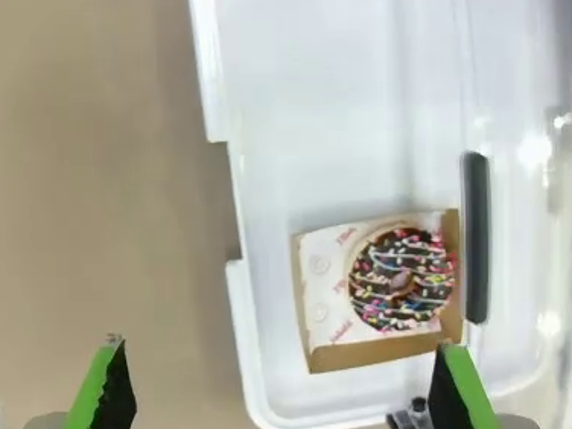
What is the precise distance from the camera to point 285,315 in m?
0.476

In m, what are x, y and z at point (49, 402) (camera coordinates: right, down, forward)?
(-0.231, 0.186, 0.486)

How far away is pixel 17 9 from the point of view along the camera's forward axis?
15.64 inches

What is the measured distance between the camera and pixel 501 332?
50.7cm

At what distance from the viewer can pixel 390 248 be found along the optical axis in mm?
437

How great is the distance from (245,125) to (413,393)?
285mm

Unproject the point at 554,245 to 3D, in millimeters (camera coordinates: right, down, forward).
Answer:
(249, 28, 468)

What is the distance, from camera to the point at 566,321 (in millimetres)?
471

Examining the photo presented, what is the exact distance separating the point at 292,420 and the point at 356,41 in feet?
1.116

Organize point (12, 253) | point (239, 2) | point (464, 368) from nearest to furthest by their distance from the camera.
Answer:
point (464, 368) → point (239, 2) → point (12, 253)

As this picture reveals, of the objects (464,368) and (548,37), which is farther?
(548,37)

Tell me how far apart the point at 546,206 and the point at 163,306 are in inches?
14.05

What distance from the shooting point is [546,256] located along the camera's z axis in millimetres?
473

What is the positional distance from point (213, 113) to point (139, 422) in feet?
1.010

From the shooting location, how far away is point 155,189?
1.469 feet

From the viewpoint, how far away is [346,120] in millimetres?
442

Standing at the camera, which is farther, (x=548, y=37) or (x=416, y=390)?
(x=416, y=390)

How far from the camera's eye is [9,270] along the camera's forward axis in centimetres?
45.1

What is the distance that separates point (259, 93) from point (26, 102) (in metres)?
0.195

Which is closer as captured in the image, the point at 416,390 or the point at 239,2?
the point at 239,2

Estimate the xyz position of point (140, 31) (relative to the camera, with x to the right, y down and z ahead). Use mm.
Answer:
(-115, -147, 414)

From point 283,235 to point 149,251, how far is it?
0.115m

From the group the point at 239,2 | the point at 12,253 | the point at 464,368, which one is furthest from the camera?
the point at 12,253
